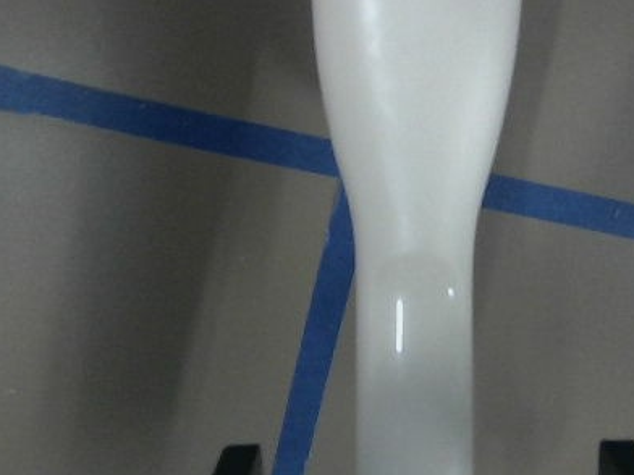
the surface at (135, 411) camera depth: 225 millimeters
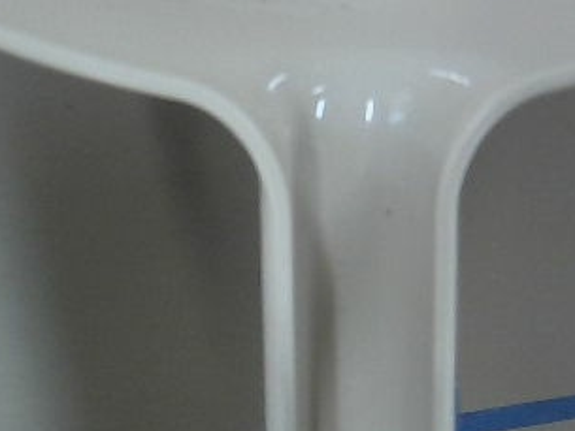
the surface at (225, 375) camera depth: 306 millimeters
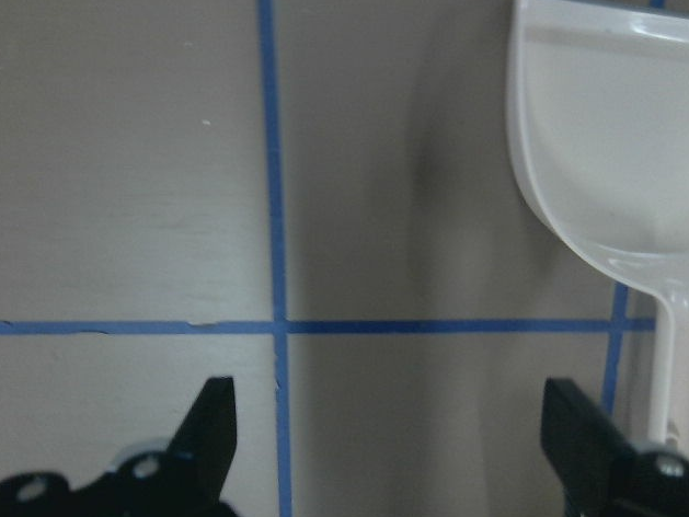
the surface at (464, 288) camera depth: 346 millimeters
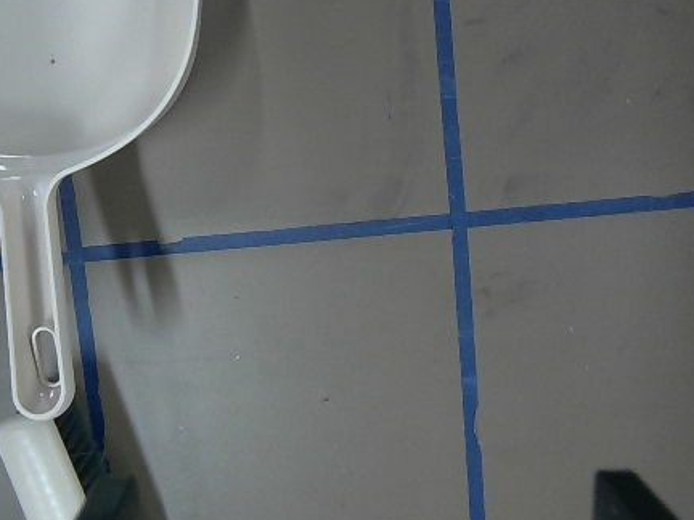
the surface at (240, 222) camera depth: 466 millimeters
